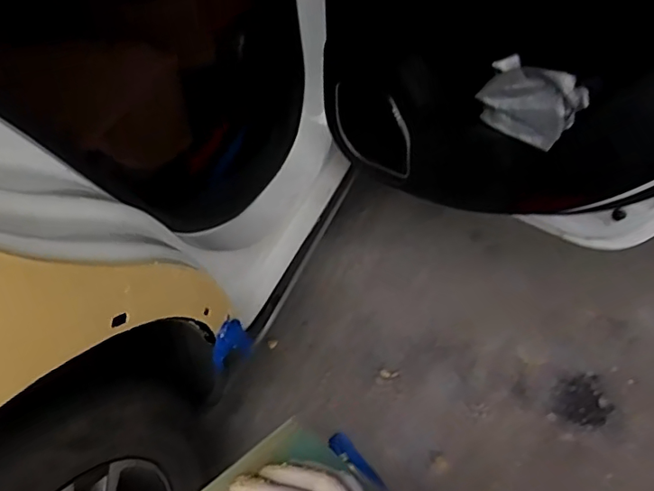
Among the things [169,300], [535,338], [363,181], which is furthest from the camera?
[363,181]

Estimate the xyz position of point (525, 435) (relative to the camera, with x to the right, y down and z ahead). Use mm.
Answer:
(371, 357, 1021)

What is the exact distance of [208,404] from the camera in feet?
2.53

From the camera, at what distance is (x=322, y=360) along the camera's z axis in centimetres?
112.3

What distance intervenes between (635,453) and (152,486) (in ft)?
2.81

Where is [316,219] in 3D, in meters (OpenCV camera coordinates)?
(-0.022, -0.050, 1.016)

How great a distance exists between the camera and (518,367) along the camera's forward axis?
3.780 feet

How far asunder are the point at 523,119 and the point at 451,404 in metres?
0.62

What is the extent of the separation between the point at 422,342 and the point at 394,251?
0.27 metres

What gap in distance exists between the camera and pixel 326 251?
4.677 ft

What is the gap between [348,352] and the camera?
1.15 metres

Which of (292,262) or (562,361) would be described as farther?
(562,361)

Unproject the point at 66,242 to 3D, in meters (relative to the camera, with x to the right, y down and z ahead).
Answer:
(-0.195, -0.002, 0.378)

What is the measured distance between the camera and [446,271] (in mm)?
1309

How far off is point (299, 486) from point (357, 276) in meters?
1.01

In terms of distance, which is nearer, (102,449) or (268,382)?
(102,449)

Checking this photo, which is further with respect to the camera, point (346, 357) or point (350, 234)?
point (350, 234)

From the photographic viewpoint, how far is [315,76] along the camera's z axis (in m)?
1.05

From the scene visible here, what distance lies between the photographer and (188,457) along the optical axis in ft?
2.26

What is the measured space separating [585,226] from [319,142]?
50.1cm

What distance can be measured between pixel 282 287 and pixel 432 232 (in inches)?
21.78

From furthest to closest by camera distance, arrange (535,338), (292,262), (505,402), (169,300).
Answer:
(535,338) → (505,402) → (292,262) → (169,300)

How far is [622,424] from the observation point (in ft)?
3.42
